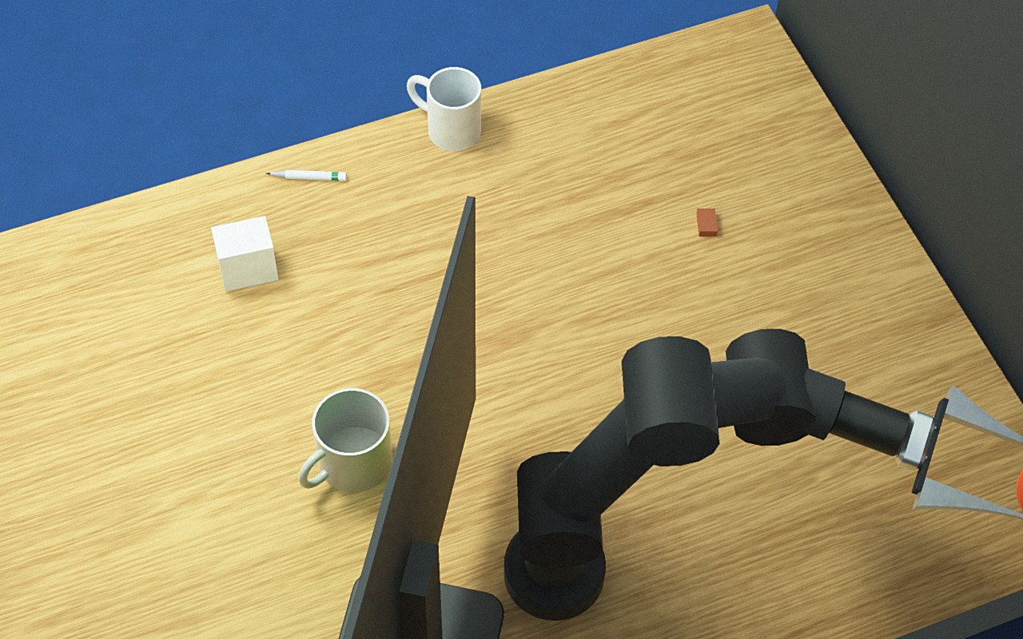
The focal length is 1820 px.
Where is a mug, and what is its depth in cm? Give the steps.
Pixel: (451, 107)
Edge pixels: (440, 70), (459, 150)
Size in the image = sqrt((459 - 440)^2 + (150 - 70)^2) = 82 px
Real size ≈ 10.5 cm
Depth = focal length * real size / size in the image = 1820 * 10.5 / 82 = 233.0 cm
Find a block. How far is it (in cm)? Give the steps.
Pixel: (244, 253)
Edge pixels: (238, 222), (252, 285)
Size in the image = sqrt((252 - 238)^2 + (285 - 222)^2) = 65 px
Real size ≈ 8.1 cm
Depth = focal length * real size / size in the image = 1820 * 8.1 / 65 = 226.8 cm
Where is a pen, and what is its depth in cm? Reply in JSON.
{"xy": [310, 175], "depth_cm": 230.6}
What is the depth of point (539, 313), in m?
2.210
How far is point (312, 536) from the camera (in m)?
2.042
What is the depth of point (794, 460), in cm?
210.4
